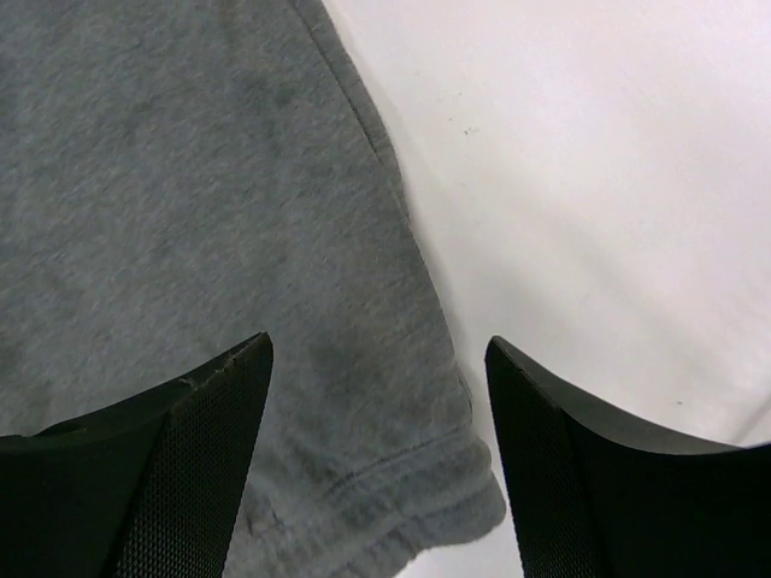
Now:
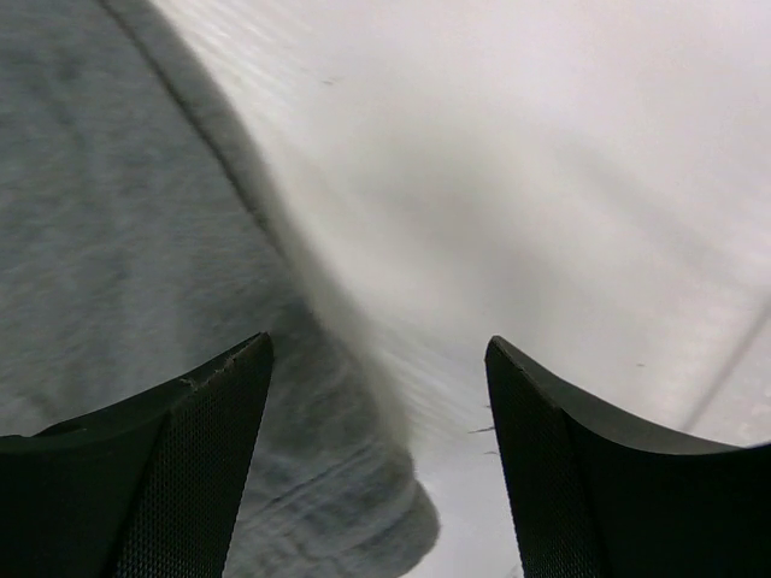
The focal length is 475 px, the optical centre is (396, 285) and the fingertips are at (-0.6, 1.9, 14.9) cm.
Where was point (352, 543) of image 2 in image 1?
[439, 506]
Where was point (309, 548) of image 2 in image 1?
[403, 505]
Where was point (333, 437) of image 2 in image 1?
[439, 414]
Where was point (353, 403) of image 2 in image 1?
[456, 389]
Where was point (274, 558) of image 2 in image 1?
[373, 508]
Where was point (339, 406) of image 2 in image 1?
[446, 389]
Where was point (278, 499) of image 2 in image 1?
[385, 459]
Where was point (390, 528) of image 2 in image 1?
[471, 498]
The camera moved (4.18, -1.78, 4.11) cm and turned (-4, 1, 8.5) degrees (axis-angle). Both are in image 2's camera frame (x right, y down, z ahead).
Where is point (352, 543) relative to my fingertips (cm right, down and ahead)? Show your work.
Match in image 1: (439, 506)
Lens distortion: small
With the camera's turn undone = (439, 506) rotated by (4, -1, -8.5) degrees = (458, 459)
Parallax in x = 458 - 352 = 106 px
Pixels from centre = 458 - 396 = 62 px
Depth = (focal length · move right - pixels from centre · move ahead) / parallax = (475 · 4.18 - 62 · 4.11) / 106 = (1985.5 - 254.82) / 106 = 1730.68 / 106 = 16.3 cm
Right of the camera = (x - centre x) · depth / focal length = (352 - 396) · 16.3 / 475 = -1.5 cm
Down from the camera = (y - centre y) · depth / focal length = (543 - 285) · 16.3 / 475 = 8.9 cm
From the fingertips = (right, down, depth) - fingertips = (-1.5, 8.9, 16.3) - (-0.6, 1.9, 14.9) = (-0.9, 7.0, 1.4) cm
Would closing now pinch that exact spot? no
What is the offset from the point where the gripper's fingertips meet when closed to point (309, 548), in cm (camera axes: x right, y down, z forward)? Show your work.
Match in image 1: (403, 505)
Lens distortion: small
With the camera's turn undone = (403, 505) rotated by (4, -1, -8.5) degrees = (424, 463)
Parallax in x = 424 - 309 = 115 px
Pixels from centre = 424 - 396 = 28 px
Depth = (focal length · move right - pixels from centre · move ahead) / parallax = (475 · 4.18 - 28 · 4.11) / 115 = (1985.5 - 115.08) / 115 = 1870.42 / 115 = 16.3 cm
Right of the camera = (x - centre x) · depth / focal length = (309 - 396) · 16.3 / 475 = -3.0 cm
Down from the camera = (y - centre y) · depth / focal length = (548 - 285) · 16.3 / 475 = 9.0 cm
From the fingertips = (right, down, depth) - fingertips = (-3.0, 9.0, 16.3) - (-0.6, 1.9, 14.9) = (-2.4, 7.1, 1.4) cm
Would closing now pinch that exact spot? no
